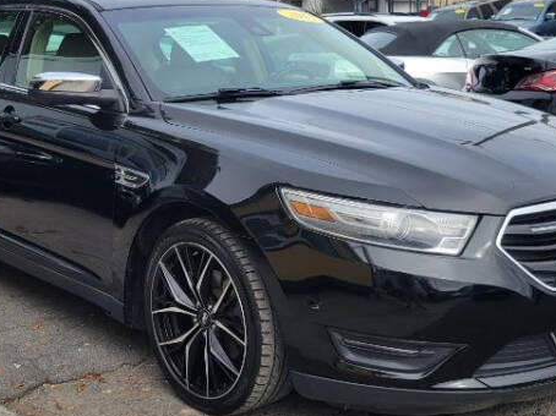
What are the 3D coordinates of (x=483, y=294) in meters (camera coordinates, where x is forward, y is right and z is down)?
(2.99, 0.66, 0.28)

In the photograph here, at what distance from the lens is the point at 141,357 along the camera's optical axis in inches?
166

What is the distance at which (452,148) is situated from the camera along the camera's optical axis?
3.38 metres

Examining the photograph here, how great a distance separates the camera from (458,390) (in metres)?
3.06

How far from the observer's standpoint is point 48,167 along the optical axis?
425 cm

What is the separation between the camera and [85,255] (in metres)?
4.08

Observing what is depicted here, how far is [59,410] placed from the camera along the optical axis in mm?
3694

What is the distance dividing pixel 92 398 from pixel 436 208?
1.67m

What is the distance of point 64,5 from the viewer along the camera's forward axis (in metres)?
4.48

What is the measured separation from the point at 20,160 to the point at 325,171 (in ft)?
6.19

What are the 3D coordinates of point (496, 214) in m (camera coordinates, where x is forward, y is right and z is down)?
(3.07, 0.72, 0.02)

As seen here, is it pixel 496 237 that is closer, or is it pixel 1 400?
pixel 496 237

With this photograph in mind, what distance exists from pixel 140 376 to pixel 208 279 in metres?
0.77

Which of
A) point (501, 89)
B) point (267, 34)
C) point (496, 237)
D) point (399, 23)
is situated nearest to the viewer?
point (496, 237)

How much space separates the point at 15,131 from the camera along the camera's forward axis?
177 inches

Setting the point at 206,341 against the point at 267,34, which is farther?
the point at 267,34

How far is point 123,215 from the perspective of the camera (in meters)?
3.82

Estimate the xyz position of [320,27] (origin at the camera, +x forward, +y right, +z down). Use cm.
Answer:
(499, 23, -97)

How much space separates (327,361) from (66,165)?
1641 mm

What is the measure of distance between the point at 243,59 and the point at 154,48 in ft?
1.35

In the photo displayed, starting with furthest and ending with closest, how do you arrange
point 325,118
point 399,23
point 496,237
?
point 399,23, point 325,118, point 496,237

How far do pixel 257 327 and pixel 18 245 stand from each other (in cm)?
180

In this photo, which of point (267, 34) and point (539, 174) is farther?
point (267, 34)
